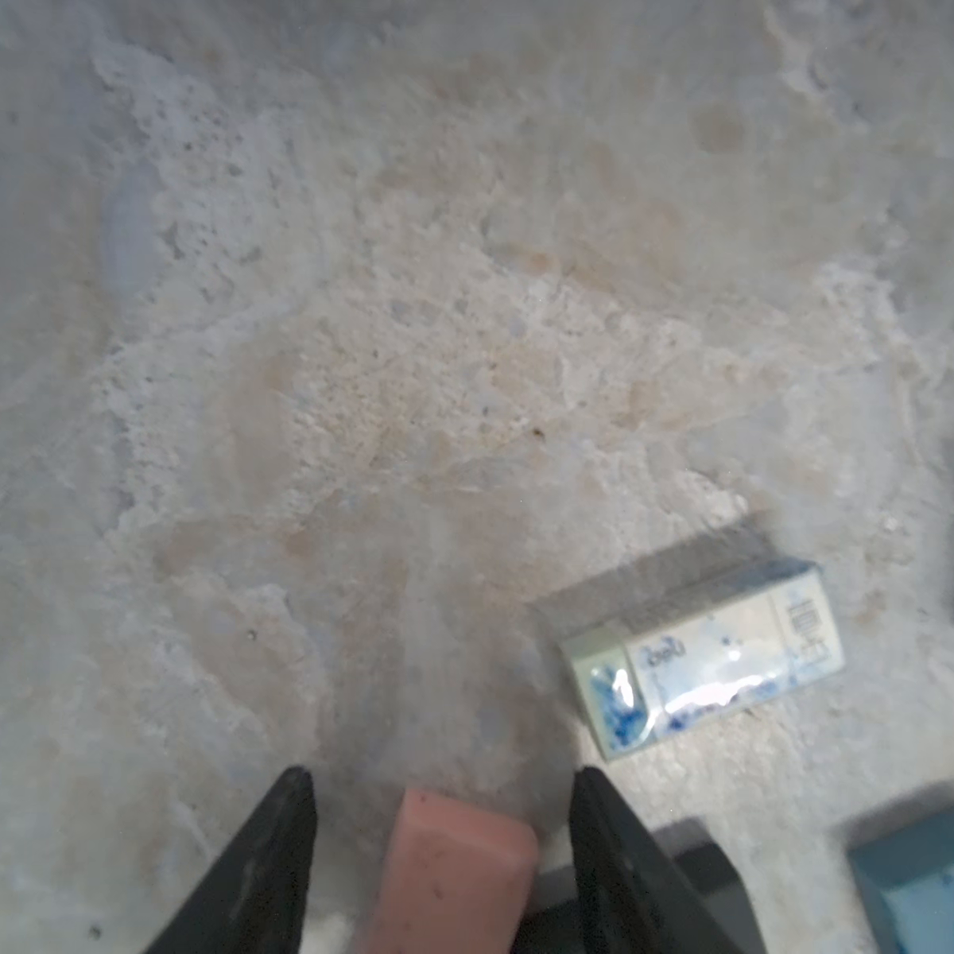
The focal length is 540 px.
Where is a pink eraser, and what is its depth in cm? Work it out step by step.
Position in the image: (459, 869)
Opposite edges: (383, 868), (524, 907)
Span in the image = sqrt((524 - 383)^2 + (907 - 868)^2) = 146 px
Real span: about 2.5 cm
Distance = focal length * real span / span in the image = 540 * 2.5 / 146 = 9.2 cm
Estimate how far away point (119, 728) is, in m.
0.096
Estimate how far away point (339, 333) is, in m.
0.091
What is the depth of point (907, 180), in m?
0.092
